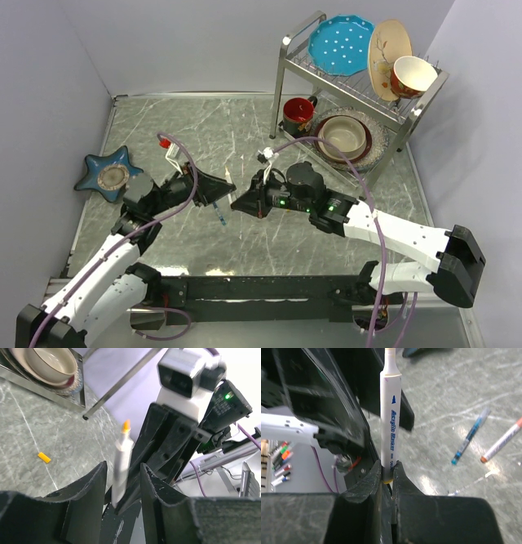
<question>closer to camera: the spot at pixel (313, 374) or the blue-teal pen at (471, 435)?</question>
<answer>spot at pixel (313, 374)</answer>
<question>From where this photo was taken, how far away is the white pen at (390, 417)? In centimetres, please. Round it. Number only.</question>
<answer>10</answer>
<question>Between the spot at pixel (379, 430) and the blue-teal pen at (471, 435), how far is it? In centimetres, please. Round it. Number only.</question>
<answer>26</answer>
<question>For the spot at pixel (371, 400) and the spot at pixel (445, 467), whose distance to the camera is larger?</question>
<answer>spot at pixel (445, 467)</answer>
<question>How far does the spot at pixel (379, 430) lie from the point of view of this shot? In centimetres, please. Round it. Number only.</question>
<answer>49</answer>
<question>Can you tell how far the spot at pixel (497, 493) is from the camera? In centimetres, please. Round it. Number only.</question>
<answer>29</answer>
